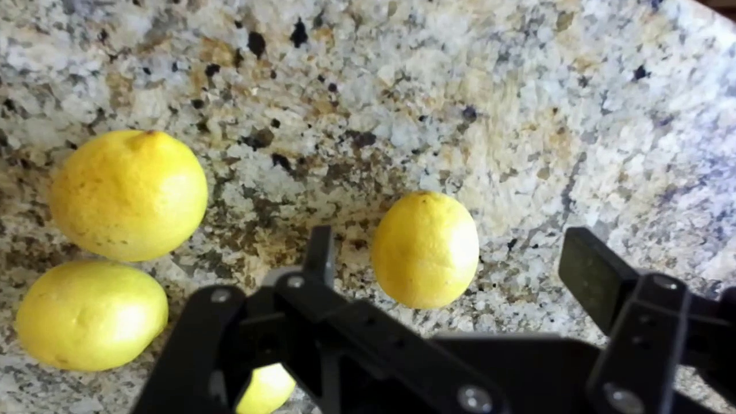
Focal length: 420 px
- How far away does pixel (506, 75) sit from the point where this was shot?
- Somewhere near 22.4cm.
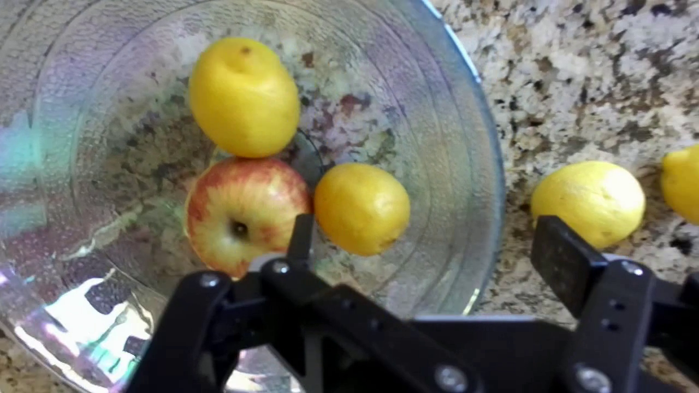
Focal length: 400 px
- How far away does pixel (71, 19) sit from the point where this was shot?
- Somewhere near 20.9cm.
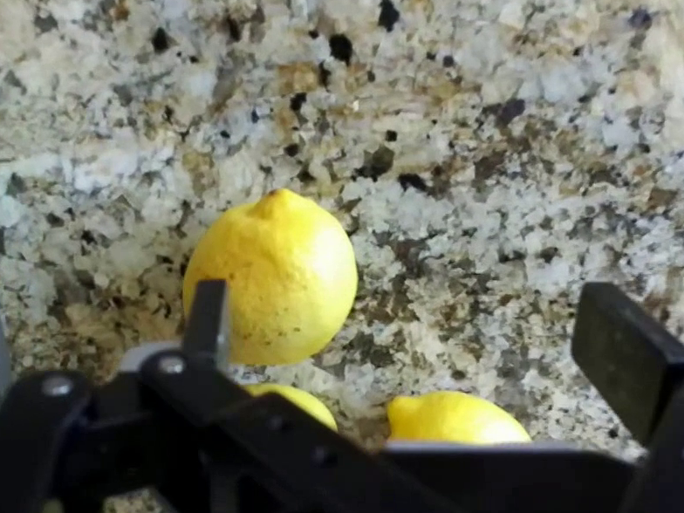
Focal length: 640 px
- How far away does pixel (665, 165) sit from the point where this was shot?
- Somewhere near 27.8cm.
